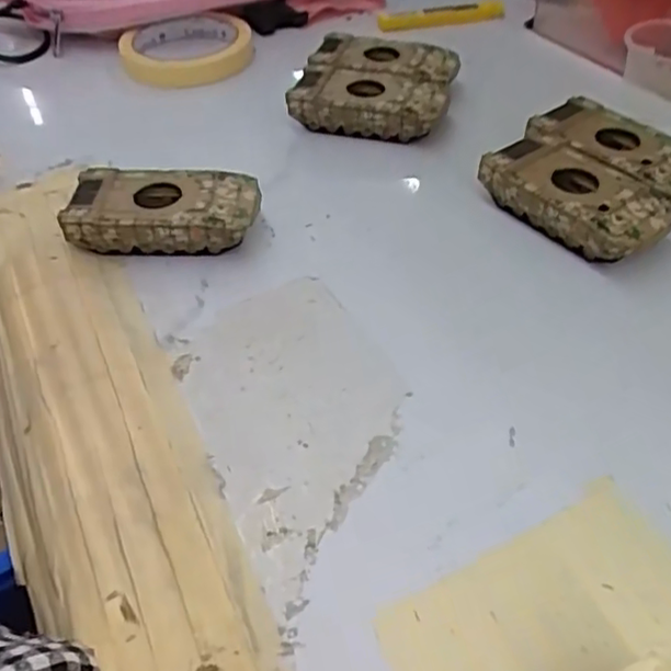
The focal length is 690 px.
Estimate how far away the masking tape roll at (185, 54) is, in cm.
52.1
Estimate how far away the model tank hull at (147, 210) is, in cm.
36.6
